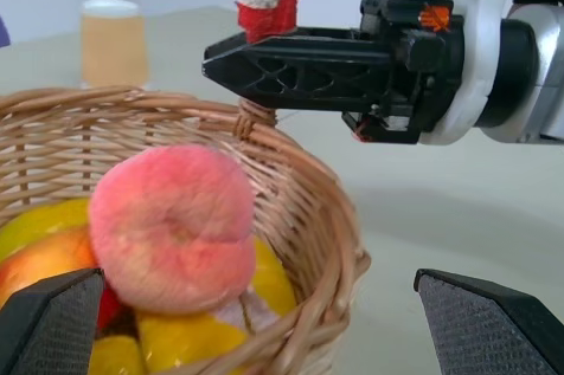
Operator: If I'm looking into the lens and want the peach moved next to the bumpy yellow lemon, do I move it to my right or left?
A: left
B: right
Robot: B
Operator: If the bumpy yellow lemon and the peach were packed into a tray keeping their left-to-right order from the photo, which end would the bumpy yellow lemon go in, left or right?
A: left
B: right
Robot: A
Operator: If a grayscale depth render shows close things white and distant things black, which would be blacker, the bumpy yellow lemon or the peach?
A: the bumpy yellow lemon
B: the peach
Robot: A
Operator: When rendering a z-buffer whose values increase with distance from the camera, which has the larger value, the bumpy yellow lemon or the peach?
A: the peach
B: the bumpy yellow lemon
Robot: B
